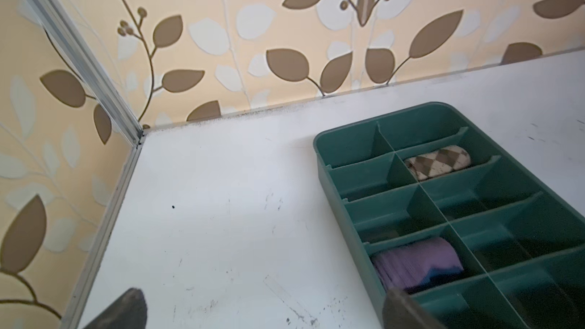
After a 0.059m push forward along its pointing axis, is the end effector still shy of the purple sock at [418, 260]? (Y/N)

Y

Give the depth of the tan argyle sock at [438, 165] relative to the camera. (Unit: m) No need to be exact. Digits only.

0.36

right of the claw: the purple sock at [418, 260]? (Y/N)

Y

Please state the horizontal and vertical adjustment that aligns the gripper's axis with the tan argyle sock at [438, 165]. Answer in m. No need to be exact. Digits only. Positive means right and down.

[0.26, 0.07]

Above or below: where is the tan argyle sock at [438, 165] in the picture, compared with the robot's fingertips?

above

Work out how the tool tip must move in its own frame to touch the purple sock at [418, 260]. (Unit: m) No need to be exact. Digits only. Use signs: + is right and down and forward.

[0.18, 0.13, 0.14]

